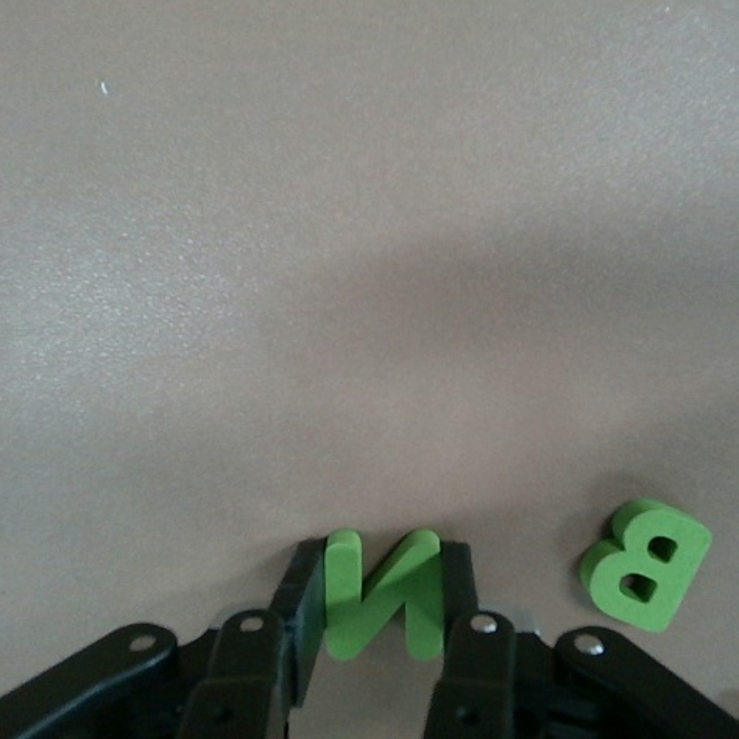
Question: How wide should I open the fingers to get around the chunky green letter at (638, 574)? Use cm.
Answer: Around 2.4 centimeters.

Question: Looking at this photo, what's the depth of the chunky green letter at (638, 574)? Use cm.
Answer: Around 16.1 centimeters.

